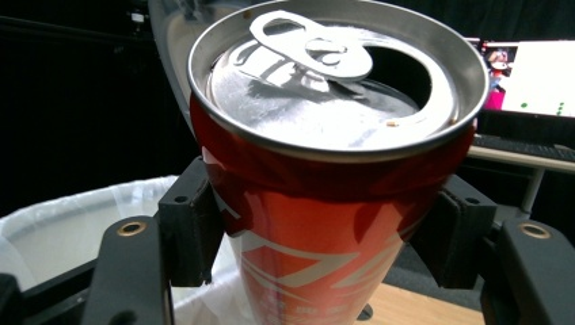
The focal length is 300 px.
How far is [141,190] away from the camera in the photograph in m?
0.311

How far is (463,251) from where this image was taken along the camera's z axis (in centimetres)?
7.4

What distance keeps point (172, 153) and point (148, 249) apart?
158.7 centimetres

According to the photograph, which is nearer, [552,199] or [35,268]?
[35,268]

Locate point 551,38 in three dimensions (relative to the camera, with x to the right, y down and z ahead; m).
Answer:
(1.229, -0.576, 1.365)

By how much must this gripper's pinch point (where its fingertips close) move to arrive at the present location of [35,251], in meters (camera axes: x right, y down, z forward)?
(-0.220, 0.068, 0.133)

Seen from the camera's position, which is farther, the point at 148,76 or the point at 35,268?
the point at 148,76

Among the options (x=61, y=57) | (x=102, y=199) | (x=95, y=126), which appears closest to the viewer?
(x=102, y=199)

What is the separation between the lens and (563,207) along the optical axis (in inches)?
62.92

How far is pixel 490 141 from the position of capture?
4.900ft

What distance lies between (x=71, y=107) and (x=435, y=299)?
1.299 m

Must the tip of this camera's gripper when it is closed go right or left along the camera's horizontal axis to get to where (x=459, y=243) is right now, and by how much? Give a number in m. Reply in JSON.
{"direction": "right", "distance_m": 0.034}

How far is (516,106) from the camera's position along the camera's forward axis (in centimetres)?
149.2

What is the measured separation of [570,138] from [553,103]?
8.58 inches

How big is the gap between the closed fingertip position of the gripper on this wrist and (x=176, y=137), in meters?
1.553

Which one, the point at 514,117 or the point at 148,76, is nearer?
the point at 148,76

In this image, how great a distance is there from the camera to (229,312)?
7.13 inches

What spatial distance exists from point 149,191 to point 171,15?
17.8cm

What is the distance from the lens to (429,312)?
48.5cm

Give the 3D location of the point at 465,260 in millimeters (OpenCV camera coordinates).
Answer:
(46, 25, 75)

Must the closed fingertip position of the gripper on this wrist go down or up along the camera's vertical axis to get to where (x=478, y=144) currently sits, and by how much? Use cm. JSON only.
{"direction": "up", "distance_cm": 9.4}

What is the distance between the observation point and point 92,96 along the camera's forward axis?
3.805ft

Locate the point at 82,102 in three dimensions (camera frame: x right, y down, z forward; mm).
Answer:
(-789, -231, 1126)

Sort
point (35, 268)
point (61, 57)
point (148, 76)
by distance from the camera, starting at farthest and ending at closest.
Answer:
point (148, 76), point (61, 57), point (35, 268)

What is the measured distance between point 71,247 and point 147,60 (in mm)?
1273

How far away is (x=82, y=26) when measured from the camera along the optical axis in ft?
3.424

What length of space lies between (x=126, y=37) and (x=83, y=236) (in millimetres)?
1204
